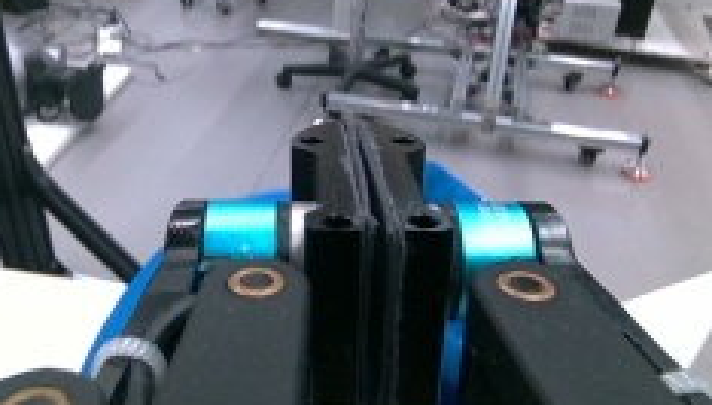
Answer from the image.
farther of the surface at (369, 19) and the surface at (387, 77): the surface at (369, 19)
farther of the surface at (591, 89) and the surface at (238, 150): the surface at (591, 89)
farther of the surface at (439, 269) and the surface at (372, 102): the surface at (372, 102)
